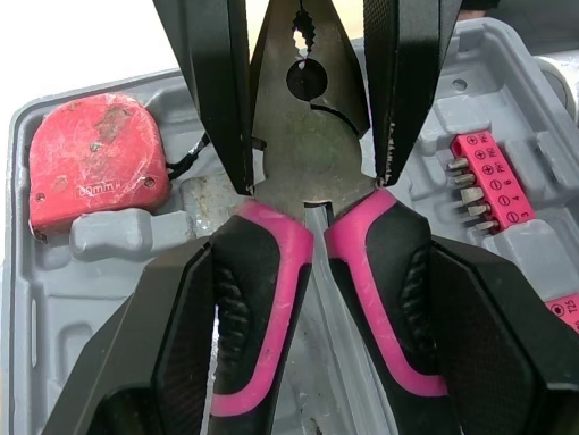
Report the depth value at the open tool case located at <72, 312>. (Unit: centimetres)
around 17.5 centimetres
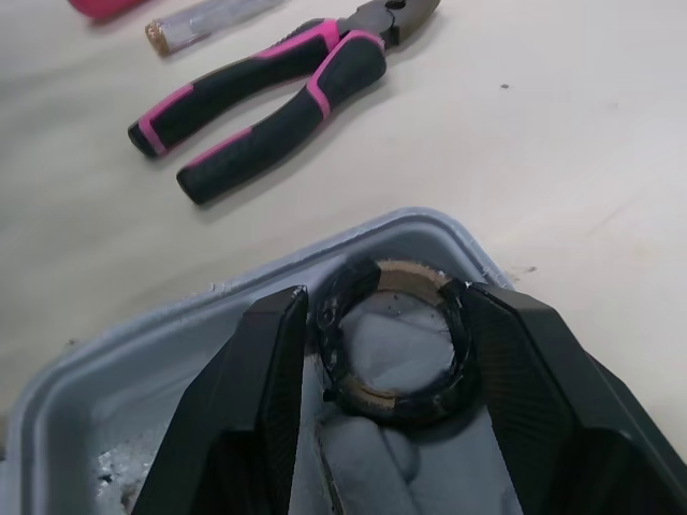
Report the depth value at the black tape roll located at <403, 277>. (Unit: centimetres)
around 11.8 centimetres
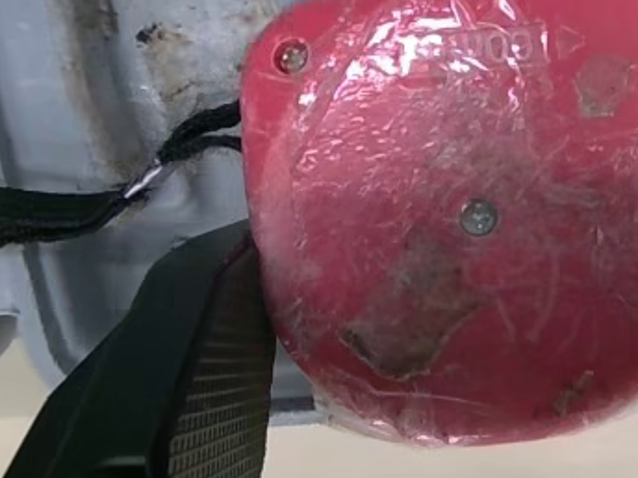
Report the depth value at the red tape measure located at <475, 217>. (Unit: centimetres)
around 8.5 centimetres
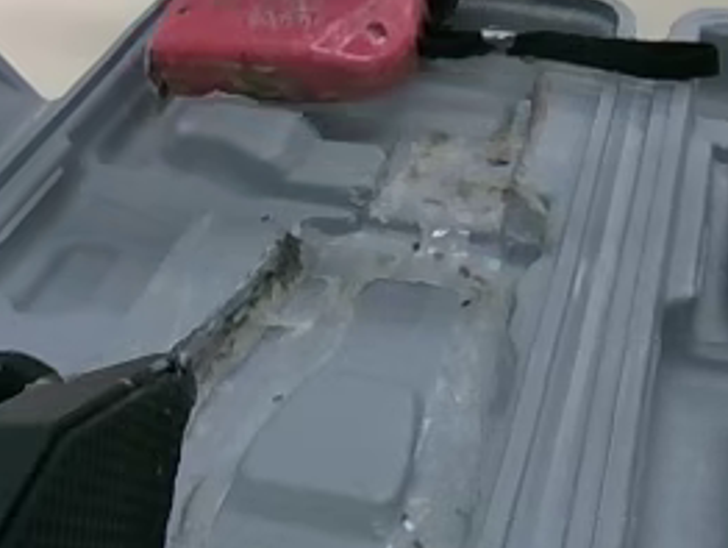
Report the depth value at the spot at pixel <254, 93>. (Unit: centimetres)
around 25.0 centimetres
